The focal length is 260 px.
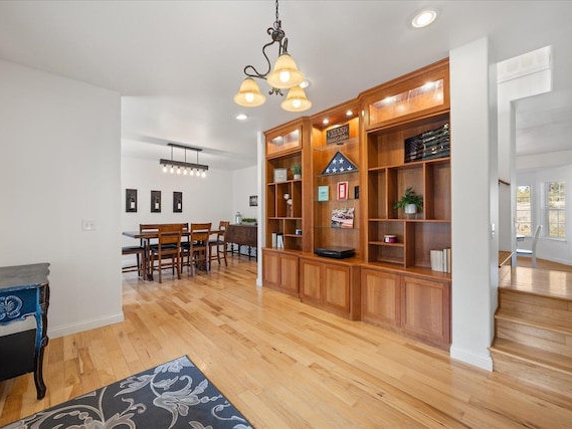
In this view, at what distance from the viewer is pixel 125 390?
1850 mm

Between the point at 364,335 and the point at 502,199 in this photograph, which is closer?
the point at 364,335

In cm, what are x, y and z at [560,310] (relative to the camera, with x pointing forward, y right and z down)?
(224, 229, 81)

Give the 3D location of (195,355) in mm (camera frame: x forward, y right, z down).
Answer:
(2317, -823, 1273)

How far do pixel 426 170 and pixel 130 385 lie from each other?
3.22m

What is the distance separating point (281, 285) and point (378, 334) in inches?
66.1

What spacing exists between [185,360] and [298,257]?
6.59ft

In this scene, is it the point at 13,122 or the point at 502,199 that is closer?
the point at 13,122

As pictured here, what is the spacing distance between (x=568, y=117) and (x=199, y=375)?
6126 mm

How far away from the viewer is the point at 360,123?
320cm

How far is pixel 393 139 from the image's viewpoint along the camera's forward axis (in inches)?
122

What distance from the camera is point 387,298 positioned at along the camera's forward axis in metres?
2.81

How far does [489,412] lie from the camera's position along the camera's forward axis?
171cm

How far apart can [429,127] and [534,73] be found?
165 cm

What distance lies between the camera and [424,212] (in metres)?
2.69

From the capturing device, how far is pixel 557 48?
2.45 metres

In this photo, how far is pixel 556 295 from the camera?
2.27m

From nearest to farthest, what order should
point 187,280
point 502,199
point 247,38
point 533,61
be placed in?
point 247,38, point 533,61, point 502,199, point 187,280

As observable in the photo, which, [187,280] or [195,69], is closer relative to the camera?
[195,69]

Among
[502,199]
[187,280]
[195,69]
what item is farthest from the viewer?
[187,280]

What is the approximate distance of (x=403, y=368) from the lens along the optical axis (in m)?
2.16

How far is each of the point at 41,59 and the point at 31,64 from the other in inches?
7.4

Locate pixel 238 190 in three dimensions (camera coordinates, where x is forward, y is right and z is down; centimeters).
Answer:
(863, -160, -81)
